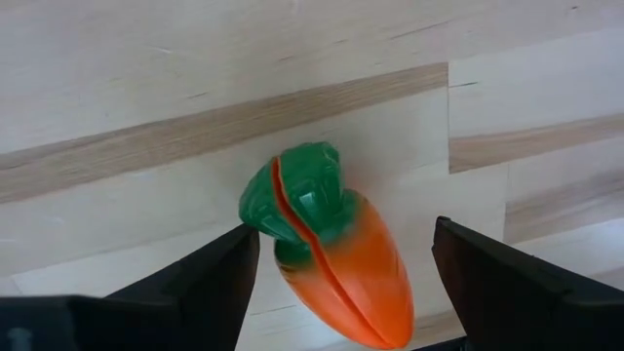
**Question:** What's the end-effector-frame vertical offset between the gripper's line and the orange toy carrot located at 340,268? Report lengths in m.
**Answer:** 0.001 m down

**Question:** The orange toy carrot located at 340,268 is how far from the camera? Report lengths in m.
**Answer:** 0.093 m

